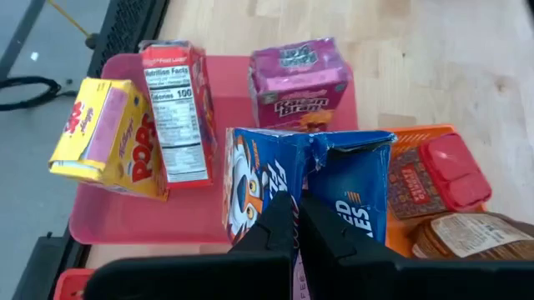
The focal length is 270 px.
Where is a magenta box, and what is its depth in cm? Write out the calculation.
Location: (298, 75)
Opposite edges: (251, 90), (348, 82)
Apparent size = sqrt((348 - 251)**2 + (90 - 82)**2) = 97 px
True size ~ 7.5 cm
Distance = focal length * true size / apparent size = 270 * 7.5 / 97 = 20.9 cm
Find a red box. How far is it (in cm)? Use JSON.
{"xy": [178, 112], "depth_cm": 21.7}
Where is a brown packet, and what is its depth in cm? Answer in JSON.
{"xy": [467, 233], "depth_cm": 21.9}
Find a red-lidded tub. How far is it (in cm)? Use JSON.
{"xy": [451, 170], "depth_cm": 22.6}
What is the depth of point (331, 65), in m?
0.210
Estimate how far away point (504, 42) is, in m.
0.374
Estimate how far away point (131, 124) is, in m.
0.210
